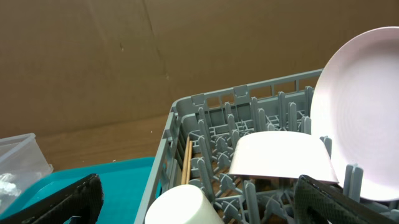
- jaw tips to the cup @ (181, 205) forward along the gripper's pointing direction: 0.05 m
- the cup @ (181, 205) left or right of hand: left
